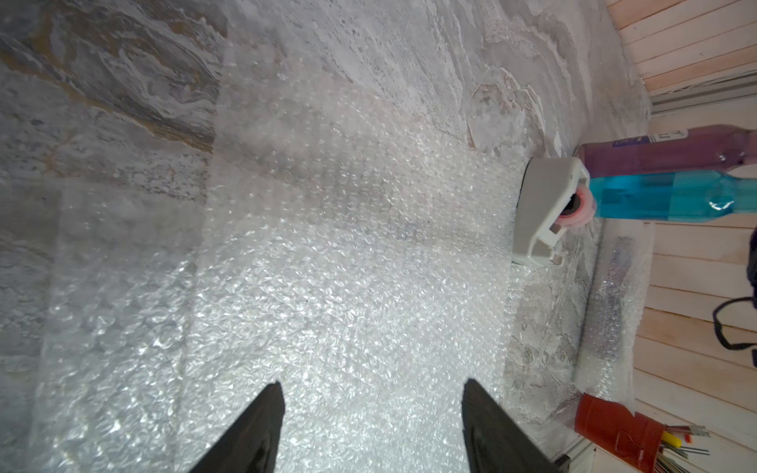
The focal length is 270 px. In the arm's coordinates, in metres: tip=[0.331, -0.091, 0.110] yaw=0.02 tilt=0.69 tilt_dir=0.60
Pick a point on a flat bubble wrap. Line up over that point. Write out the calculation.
Flat bubble wrap: pixel (327, 265)
Going straight down, the gripper lands at: (289, 311)
Error right in the image ≈ 0.028 m
Error up in the image ≈ 0.025 m
Image right, in the arm's axes = (cos(yaw), sin(yaw)) = (cos(0.02), sin(0.02)) = (1.000, 0.020)
Image up, in the arm's axes = (-sin(yaw), cos(yaw)) = (-0.020, 1.000)
Move = error right × image right + error up × image up = 0.028 × (1.000, 0.020) + 0.025 × (-0.020, 1.000) = (0.028, 0.026) m
Goal = tip + move = (0.331, -0.091) + (0.028, 0.026) = (0.359, -0.065) m
Length of the move = √(0.028² + 0.026²) = 0.038 m
Lined up to begin with (within 0.02 m)? 0.038 ≥ 0.02, so no
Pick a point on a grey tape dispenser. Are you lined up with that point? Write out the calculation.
Grey tape dispenser: pixel (544, 208)
Going straight down, the gripper lands at: (289, 311)
Error right in the image ≈ 0.271 m
Error up in the image ≈ 0.063 m
Image right, in the arm's axes = (cos(yaw), sin(yaw)) = (cos(0.02), sin(0.02)) = (1.000, 0.020)
Image up, in the arm's axes = (-sin(yaw), cos(yaw)) = (-0.020, 1.000)
Move = error right × image right + error up × image up = 0.271 × (1.000, 0.020) + 0.063 × (-0.020, 1.000) = (0.270, 0.068) m
Goal = tip + move = (0.331, -0.091) + (0.270, 0.068) = (0.601, -0.023) m
Length of the move = √(0.270² + 0.068²) = 0.278 m
Lined up (within 0.02 m)? 0.278 ≥ 0.02, so no
